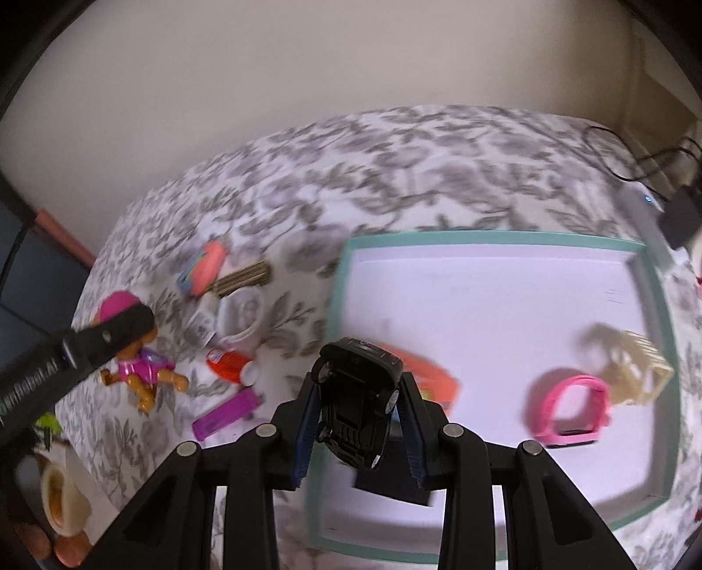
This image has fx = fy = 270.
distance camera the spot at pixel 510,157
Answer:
24.6 centimetres
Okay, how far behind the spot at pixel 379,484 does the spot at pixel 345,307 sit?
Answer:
7.5 centimetres
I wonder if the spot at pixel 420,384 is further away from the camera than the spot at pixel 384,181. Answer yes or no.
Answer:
no
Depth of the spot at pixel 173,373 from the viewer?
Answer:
15.1 centimetres
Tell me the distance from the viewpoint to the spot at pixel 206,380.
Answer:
23.3 centimetres
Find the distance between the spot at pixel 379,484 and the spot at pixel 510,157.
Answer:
35.0 centimetres
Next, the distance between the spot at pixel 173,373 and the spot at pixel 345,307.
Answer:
13.8 centimetres
